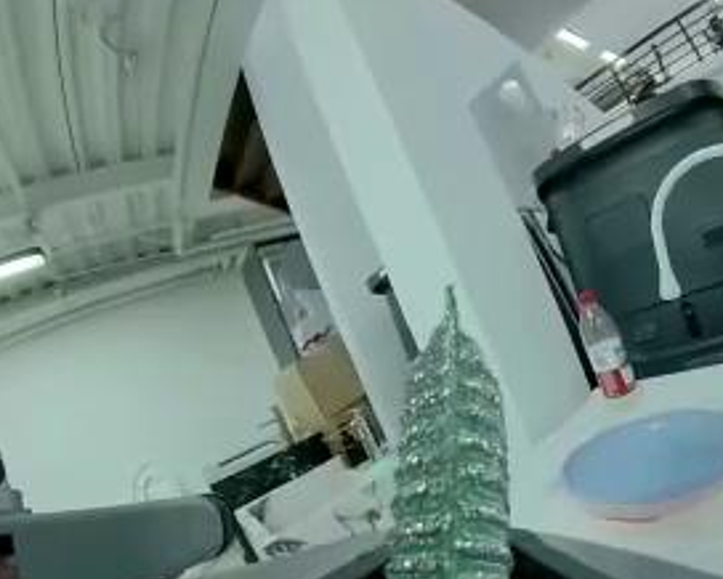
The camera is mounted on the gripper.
Estimate the camera's range to the spot at 695,258.
66 centimeters.
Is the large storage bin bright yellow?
No, it's dark grey or black.
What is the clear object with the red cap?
A plastic bottle
Which of these two is further from the camera: the red-capped bottle located at 607,346, the plate located at 652,460?
The red-capped bottle.
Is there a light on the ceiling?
Yes, there is.
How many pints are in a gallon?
Eight pints
